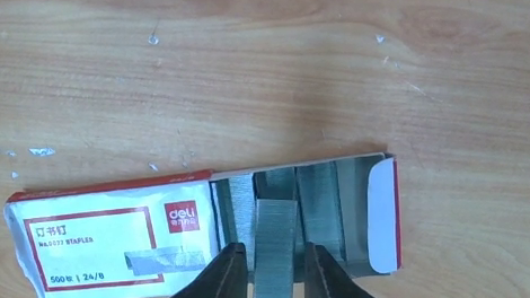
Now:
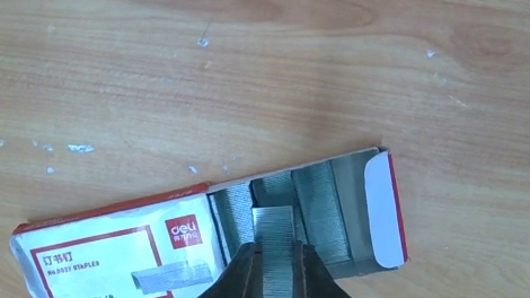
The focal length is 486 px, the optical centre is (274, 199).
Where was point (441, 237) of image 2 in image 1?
[405, 223]
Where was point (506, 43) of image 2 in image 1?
[455, 24]
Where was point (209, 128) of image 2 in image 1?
[166, 125]
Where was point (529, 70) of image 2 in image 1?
[480, 50]
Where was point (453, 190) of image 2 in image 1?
[413, 174]
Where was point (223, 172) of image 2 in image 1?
[183, 168]
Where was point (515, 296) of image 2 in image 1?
[484, 278]
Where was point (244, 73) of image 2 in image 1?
[196, 69]
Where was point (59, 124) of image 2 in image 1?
[19, 129]
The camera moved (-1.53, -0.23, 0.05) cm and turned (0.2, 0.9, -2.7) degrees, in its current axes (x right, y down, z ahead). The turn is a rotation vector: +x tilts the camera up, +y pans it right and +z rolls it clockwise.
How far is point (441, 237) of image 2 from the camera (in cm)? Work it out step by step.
Same point in image 1: (405, 223)
Lens distortion: small
Without the rotation = (405, 223) rotated by (-0.2, -0.9, 2.7) degrees = (396, 231)
Shift in x = 396 − 441 = -45 px
Pixels from centre = 396 − 274 = 122 px
Depth = (focal length × move right − pixels from centre × move ahead) ÷ shift = (486 × (-1.53) − 122 × 0.05) ÷ (-45) = (-743.58 − 6.1) ÷ (-45) = -749.68 ÷ (-45) = 16.7 cm
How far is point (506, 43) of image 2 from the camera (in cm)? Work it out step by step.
Same point in image 1: (455, 24)
Lens distortion: small
Without the rotation = (455, 24) rotated by (-0.2, -0.9, 2.7) degrees = (454, 35)
Shift in x = 454 − 506 = -52 px
Pixels from centre = 454 − 274 = 180 px
Depth = (focal length × move right − pixels from centre × move ahead) ÷ shift = (486 × (-1.53) − 180 × 0.05) ÷ (-52) = (-743.58 − 9) ÷ (-52) = -752.58 ÷ (-52) = 14.5 cm
